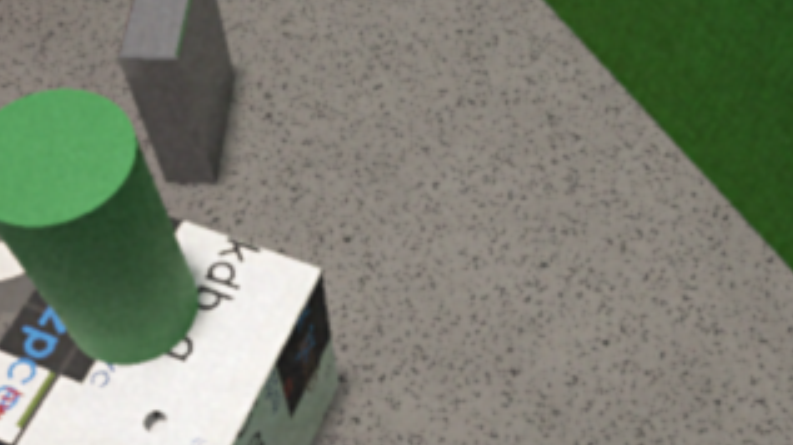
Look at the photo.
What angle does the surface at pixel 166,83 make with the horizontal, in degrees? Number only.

90

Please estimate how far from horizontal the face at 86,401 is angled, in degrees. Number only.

0

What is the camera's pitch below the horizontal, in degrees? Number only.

56

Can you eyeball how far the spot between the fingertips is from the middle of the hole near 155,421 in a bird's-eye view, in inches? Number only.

2.8

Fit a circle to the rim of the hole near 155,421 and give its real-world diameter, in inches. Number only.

0.2

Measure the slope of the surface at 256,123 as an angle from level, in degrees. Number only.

0

